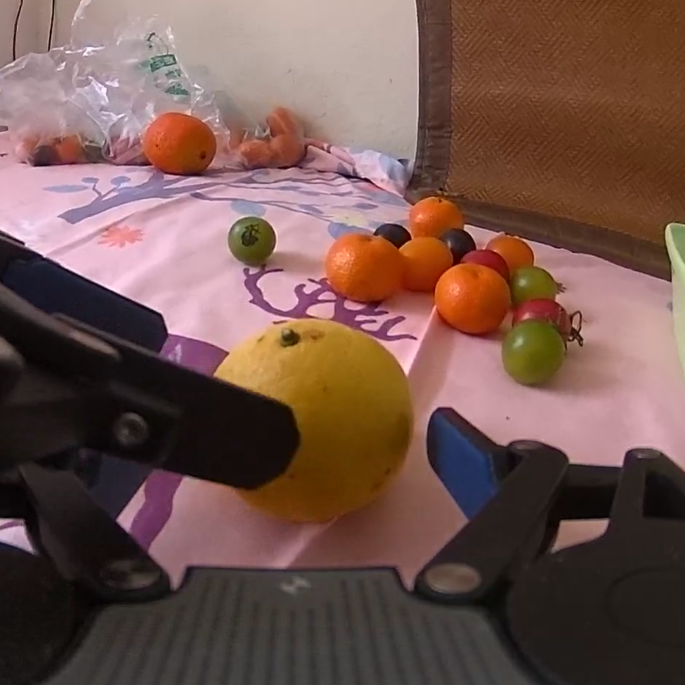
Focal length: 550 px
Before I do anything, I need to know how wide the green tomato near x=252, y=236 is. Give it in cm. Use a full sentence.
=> In reality, the green tomato near x=252, y=236 is 2.8 centimeters wide.
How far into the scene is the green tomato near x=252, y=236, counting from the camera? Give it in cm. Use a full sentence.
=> The green tomato near x=252, y=236 is at a depth of 31.1 centimeters.
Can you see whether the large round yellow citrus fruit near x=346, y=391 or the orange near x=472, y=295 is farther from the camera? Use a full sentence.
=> From the camera's viewpoint, the farther of the large round yellow citrus fruit near x=346, y=391 and the orange near x=472, y=295 is the orange.
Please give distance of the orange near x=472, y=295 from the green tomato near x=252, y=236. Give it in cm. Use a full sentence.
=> The distance separating the orange near x=472, y=295 and the green tomato near x=252, y=236 is roughly 12.8 centimeters.
